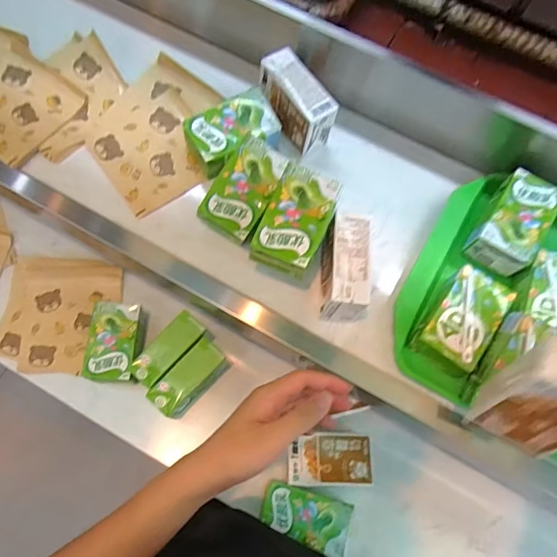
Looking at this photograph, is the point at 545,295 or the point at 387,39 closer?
the point at 545,295

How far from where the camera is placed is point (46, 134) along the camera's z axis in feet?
1.909

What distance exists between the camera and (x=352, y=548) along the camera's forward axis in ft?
1.732

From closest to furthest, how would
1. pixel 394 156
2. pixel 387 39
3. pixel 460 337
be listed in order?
pixel 460 337
pixel 394 156
pixel 387 39

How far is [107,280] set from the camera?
2.063 ft

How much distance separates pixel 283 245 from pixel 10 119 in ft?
1.397

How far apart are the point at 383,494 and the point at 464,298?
279 millimetres

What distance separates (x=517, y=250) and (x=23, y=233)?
67.6 cm

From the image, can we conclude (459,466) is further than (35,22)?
No

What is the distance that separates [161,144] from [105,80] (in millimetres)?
132

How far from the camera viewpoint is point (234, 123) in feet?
1.849

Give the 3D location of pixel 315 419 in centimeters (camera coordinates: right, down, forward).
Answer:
(2.8, 11.5, 33.3)

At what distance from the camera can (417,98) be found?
2.140 feet

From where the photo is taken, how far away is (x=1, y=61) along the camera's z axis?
2.046 ft

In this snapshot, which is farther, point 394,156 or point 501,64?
point 501,64

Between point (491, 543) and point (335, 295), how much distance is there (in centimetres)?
40.3

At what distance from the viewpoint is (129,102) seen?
0.610 m

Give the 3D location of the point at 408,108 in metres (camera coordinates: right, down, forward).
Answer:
(0.176, -0.229, 0.664)

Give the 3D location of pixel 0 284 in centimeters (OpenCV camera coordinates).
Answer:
(-42.5, 1.2, 62.0)

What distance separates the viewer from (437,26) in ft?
5.804

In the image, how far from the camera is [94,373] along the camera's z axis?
0.539 metres

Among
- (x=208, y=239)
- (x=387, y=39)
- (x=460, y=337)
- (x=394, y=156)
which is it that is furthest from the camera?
(x=387, y=39)

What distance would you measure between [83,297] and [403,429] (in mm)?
496
